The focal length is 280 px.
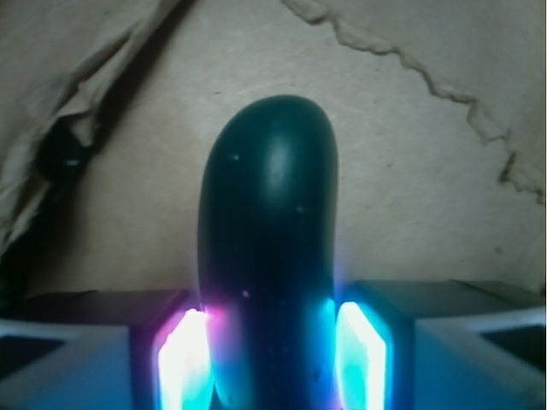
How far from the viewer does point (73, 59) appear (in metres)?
0.057

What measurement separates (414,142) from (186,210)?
0.050m

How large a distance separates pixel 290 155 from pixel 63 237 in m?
0.054

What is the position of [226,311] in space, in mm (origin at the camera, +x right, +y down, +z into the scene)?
(-6, 20, 54)

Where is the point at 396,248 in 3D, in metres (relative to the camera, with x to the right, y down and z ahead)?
(0.029, 0.008, 0.059)

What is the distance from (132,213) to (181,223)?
11 mm

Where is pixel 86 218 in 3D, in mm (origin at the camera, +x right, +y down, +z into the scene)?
(-38, 2, 61)

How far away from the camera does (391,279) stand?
0.059 metres

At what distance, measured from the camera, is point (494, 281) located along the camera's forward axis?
2.25 inches

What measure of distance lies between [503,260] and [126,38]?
9.3 centimetres

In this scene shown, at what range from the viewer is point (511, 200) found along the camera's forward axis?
57 millimetres

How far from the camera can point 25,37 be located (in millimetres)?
58

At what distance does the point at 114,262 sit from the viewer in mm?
62

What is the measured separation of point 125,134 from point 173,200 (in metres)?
0.018

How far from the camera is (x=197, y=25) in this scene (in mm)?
58

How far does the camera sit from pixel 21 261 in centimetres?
6.1

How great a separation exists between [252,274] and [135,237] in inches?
1.12

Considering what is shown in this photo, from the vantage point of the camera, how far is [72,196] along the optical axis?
0.061 metres
